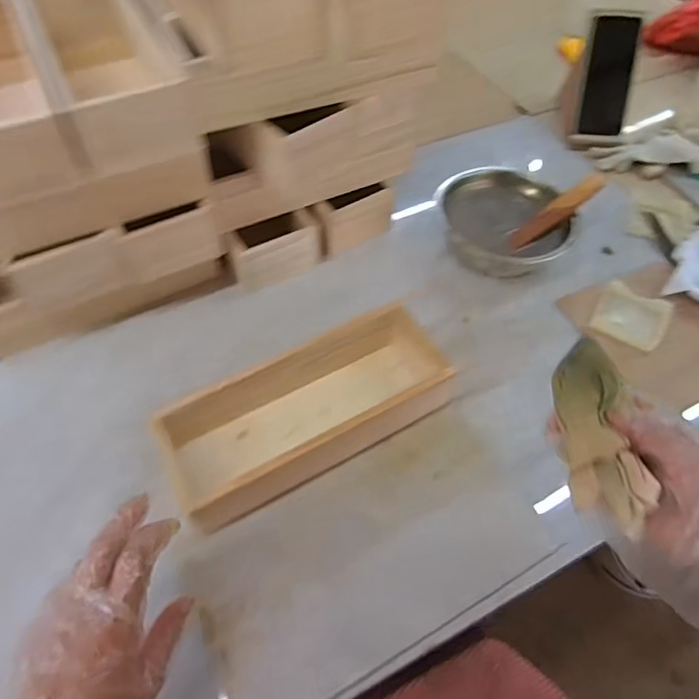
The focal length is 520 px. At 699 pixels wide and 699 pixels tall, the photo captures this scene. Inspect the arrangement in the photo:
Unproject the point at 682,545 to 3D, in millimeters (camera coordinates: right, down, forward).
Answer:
(198, 116, 310)

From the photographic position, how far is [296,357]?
19.76 inches

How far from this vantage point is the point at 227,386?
1.555ft

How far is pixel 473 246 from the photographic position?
645 mm

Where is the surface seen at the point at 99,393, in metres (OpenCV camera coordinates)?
(-0.263, 0.046, 0.550)

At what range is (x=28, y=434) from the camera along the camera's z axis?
52.7cm

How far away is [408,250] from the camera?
631 millimetres

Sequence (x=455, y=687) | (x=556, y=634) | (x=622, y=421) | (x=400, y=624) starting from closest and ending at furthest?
1. (x=622, y=421)
2. (x=400, y=624)
3. (x=455, y=687)
4. (x=556, y=634)

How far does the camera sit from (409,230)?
634mm

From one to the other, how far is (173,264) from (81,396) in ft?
0.556

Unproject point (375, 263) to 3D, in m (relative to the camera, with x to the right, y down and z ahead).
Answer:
(0.031, -0.103, 0.628)

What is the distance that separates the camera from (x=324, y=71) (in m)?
0.477

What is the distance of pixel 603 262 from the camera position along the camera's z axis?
70.5 centimetres

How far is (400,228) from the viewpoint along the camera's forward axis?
0.635 meters

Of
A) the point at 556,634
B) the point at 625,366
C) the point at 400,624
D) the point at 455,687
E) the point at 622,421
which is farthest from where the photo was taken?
the point at 556,634

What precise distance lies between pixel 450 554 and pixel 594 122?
73.5cm

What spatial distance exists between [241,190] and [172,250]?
10.0 cm

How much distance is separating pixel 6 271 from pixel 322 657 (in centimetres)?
43.7

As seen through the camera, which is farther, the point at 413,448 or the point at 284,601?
the point at 413,448

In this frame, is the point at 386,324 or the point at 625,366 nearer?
the point at 386,324

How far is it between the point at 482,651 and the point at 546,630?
81.0cm

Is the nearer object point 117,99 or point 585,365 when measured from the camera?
point 585,365

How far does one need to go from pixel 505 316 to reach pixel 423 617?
349mm
